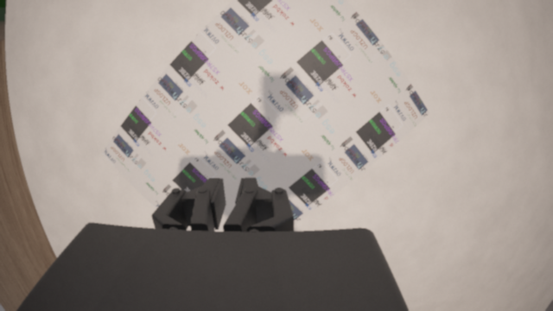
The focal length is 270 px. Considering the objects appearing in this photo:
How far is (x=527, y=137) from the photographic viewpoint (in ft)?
0.81

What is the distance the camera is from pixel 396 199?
0.28m

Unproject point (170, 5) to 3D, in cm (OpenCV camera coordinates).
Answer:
(-10.1, -14.4, 21.4)

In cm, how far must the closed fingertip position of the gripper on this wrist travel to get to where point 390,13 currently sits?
21.5

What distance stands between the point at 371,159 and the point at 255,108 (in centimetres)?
12.8

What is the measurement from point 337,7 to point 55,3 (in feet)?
1.06

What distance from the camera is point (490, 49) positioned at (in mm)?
217

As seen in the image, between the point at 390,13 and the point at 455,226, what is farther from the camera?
the point at 455,226

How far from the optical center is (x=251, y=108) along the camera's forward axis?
0.25m

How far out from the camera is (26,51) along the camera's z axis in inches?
8.64

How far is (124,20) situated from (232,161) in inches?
7.36

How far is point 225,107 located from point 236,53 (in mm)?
52

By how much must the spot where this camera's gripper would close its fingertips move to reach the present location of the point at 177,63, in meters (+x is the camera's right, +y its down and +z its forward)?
(-0.069, -0.109, 0.075)

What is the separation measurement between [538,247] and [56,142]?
32.04 inches

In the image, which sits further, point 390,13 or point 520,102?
point 520,102

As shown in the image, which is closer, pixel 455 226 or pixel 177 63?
pixel 177 63

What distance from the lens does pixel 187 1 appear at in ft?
0.70

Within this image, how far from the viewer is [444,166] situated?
26.2cm

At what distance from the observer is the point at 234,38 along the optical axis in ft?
0.74

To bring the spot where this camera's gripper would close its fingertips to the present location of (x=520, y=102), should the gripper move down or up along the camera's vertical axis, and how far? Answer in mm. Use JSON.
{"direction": "up", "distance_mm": 89}

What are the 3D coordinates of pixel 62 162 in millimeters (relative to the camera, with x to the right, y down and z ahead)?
(-277, 10, 268)

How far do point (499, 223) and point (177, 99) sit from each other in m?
0.46

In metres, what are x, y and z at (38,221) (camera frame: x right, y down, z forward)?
(-1.840, 0.511, 1.435)

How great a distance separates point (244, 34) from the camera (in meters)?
0.22

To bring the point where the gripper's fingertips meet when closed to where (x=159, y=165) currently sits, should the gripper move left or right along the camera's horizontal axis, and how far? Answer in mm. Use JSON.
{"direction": "left", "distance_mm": 99}
